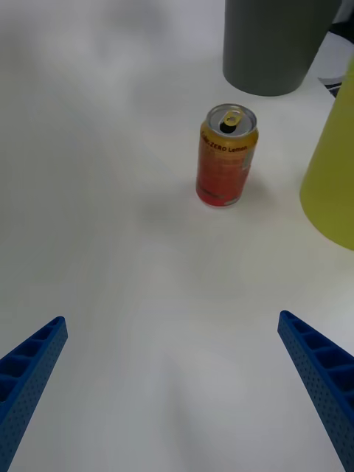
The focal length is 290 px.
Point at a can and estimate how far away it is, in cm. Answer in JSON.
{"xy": [228, 141], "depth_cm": 30.4}
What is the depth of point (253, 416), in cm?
28.2
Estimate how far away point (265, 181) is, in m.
0.433
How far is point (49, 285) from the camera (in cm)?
34.2
